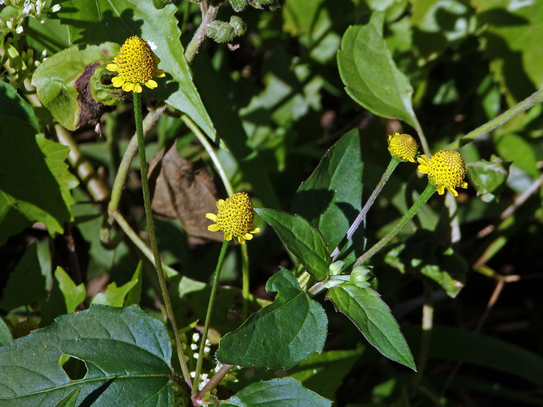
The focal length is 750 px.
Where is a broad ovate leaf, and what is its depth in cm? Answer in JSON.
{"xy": [374, 72], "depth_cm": 17.9}
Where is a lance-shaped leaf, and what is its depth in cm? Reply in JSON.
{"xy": [334, 191], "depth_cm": 15.6}
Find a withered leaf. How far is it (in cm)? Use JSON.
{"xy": [182, 192], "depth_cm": 18.4}
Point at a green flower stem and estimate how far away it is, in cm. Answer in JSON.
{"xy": [151, 233], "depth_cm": 14.0}
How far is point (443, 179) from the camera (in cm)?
13.6
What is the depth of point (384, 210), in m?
0.236
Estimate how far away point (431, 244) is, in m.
0.176
